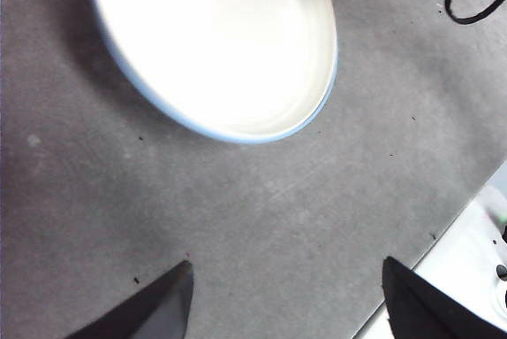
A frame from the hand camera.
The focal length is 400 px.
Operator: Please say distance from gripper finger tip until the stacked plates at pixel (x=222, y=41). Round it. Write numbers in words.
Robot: Twenty-five centimetres
